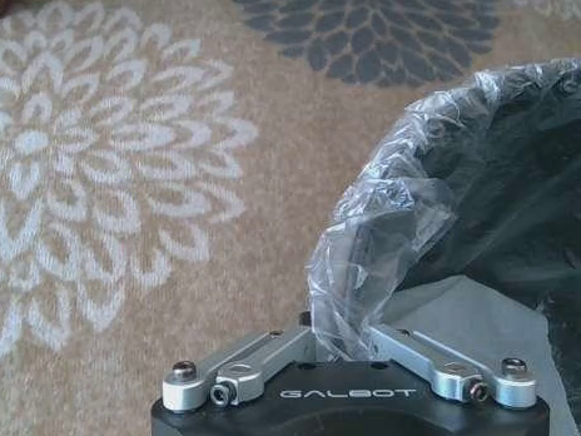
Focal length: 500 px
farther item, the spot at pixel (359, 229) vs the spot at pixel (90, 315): spot at pixel (90, 315)
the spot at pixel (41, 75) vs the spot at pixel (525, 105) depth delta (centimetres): 36.3
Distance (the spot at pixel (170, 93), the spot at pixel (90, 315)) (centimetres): 26.1
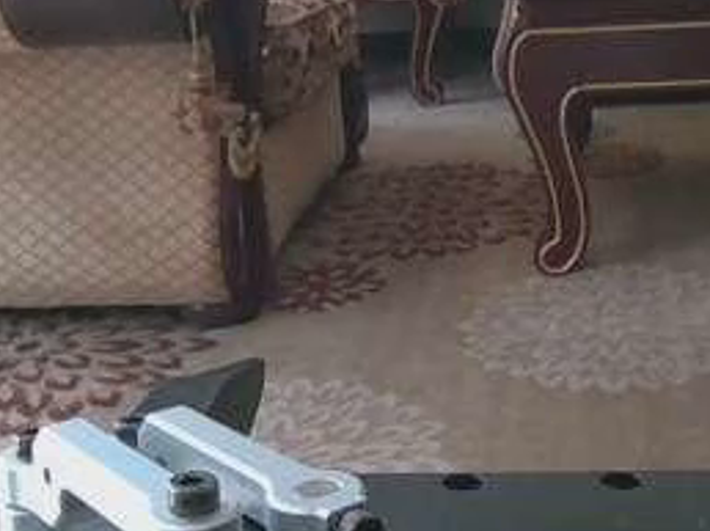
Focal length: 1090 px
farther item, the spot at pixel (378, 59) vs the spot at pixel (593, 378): spot at pixel (378, 59)
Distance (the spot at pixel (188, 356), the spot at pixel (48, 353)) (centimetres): 21.9
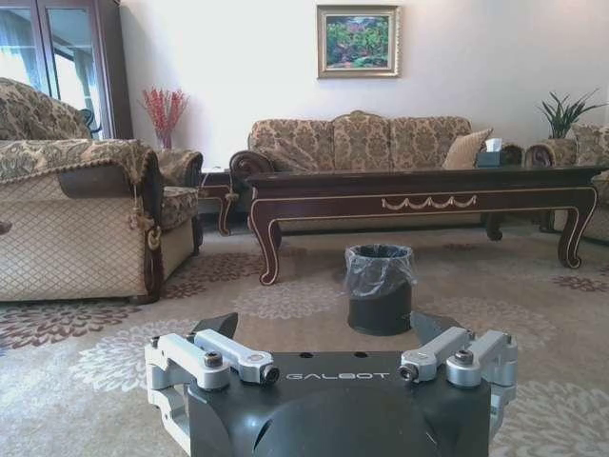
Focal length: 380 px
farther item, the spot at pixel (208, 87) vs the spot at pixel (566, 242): spot at pixel (208, 87)
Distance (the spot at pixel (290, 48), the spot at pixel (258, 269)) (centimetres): 245.4
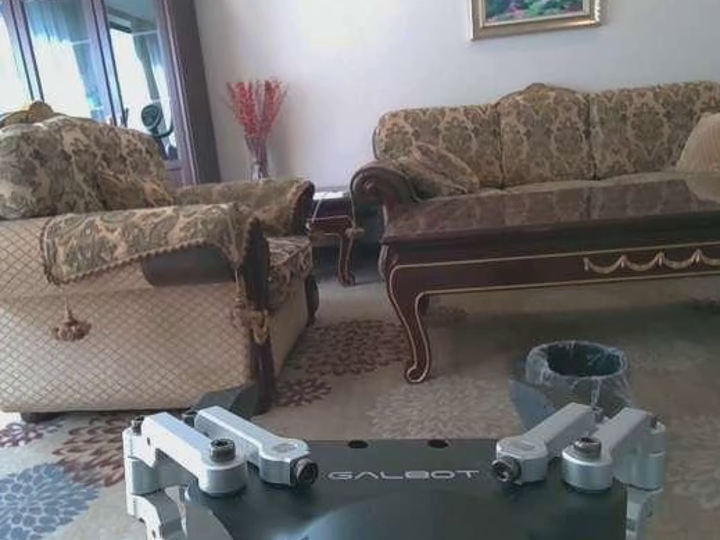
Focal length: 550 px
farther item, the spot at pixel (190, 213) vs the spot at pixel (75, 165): spot at pixel (75, 165)
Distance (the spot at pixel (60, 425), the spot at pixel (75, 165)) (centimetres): 84.8
